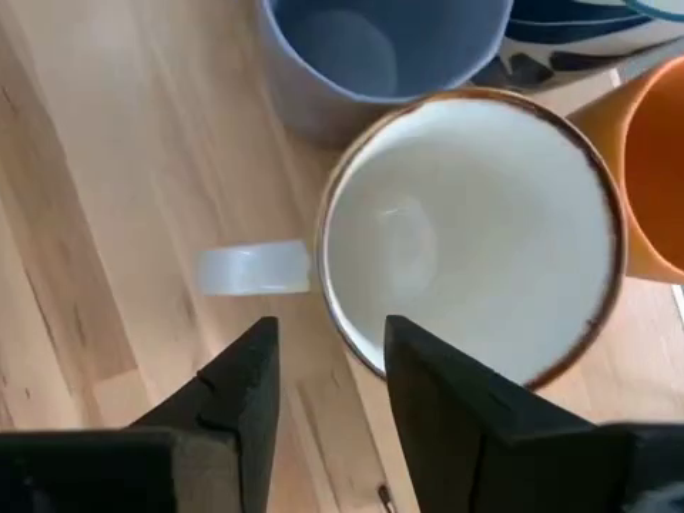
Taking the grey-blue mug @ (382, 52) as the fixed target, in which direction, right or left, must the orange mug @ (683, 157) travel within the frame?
left

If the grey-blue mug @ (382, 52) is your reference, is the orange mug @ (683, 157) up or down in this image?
down

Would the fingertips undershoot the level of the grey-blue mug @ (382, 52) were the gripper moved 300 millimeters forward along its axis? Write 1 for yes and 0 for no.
0

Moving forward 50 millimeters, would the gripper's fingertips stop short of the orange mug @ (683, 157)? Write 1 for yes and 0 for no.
1

